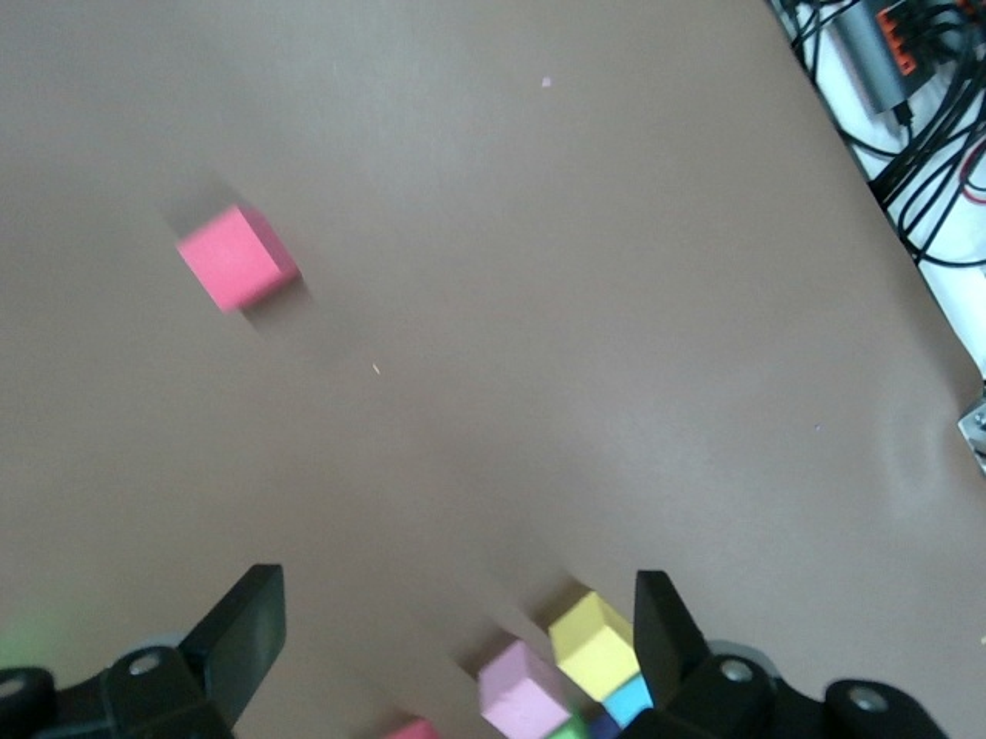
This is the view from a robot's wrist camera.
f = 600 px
* **the pink block located at (x=238, y=257) lateral offset from jaws:** left by 7.7 inches
* **the pink block located at (x=238, y=257) vertical displacement from fingertip boresight, wrist camera:** up by 5.0 inches
* **TCP advance needed to reach the pink block located at (x=238, y=257):** 12.5 inches
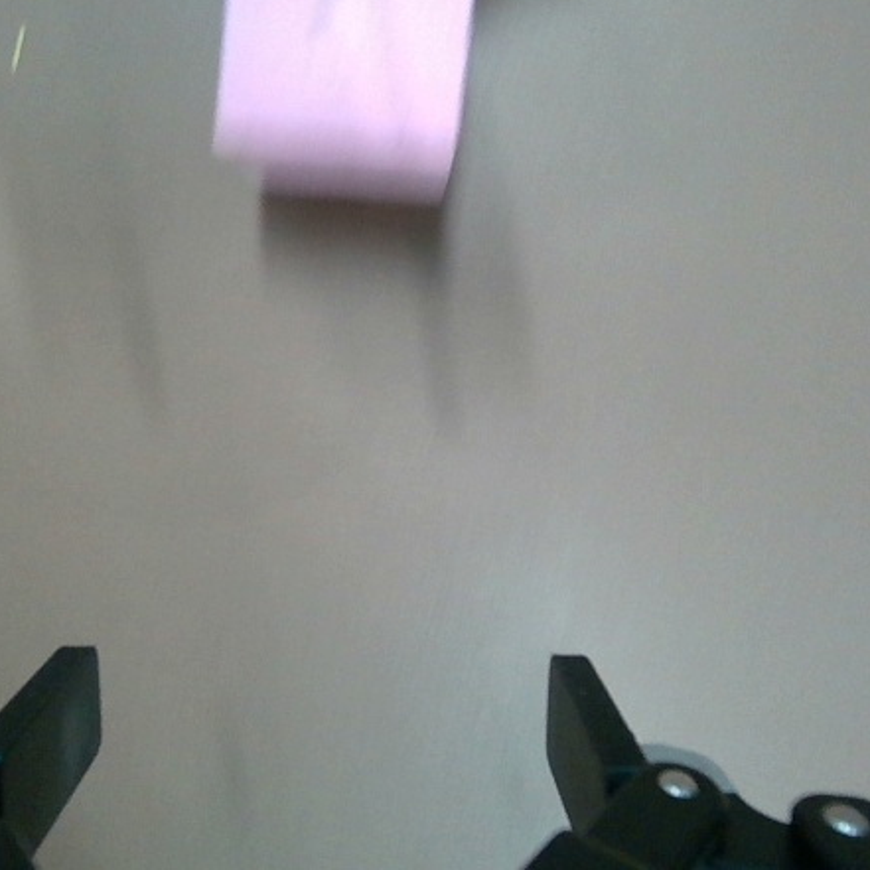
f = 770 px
* **the pink block vertical displacement from fingertip boresight, wrist camera:** up by 5.9 inches
* **TCP advance needed to reach the pink block:** 1.4 inches
